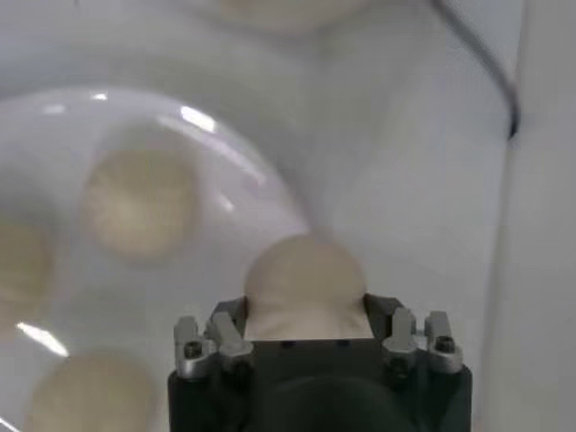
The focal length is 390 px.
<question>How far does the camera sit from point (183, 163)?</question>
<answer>315 millimetres.</answer>
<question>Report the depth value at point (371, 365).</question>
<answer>148 millimetres.</answer>
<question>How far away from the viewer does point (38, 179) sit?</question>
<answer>286 millimetres.</answer>
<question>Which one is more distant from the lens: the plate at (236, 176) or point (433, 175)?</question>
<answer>Point (433, 175).</answer>
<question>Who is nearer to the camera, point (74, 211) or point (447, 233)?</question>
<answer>Point (74, 211).</answer>
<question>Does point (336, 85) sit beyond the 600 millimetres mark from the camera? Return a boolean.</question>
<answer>False</answer>
